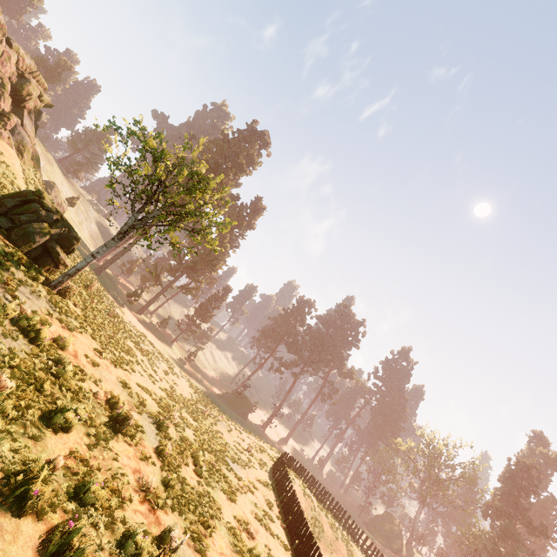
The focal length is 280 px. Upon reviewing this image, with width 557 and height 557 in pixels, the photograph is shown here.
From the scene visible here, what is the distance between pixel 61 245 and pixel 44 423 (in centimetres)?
1053

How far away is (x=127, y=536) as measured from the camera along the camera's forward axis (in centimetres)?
526

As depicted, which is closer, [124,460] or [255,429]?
[124,460]

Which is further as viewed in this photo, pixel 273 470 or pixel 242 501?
pixel 273 470

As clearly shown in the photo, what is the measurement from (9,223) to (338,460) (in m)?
90.0

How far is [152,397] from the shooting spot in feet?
49.5

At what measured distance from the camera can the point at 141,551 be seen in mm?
5215

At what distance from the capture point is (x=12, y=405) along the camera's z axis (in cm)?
575

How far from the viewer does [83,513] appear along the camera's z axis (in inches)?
197

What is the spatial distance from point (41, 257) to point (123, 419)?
9267 mm

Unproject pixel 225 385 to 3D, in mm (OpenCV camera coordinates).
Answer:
(-13530, 27395, 71562)

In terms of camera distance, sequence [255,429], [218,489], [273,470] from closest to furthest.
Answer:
[218,489] → [273,470] → [255,429]

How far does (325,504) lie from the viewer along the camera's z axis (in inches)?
1142

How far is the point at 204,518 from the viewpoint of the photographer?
8148 millimetres

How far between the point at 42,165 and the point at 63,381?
194ft

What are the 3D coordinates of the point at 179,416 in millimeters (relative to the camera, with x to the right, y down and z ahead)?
(-5902, 8242, 16641)

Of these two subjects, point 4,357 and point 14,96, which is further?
point 14,96

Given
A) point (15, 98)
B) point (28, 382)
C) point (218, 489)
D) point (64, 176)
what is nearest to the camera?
point (28, 382)

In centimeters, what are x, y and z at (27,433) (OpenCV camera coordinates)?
(-497, 308, 552)

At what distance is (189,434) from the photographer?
14359 millimetres

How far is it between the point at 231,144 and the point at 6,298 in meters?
53.6

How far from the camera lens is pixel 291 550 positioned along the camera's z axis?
42.7 ft

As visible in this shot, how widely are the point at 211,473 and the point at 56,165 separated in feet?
230
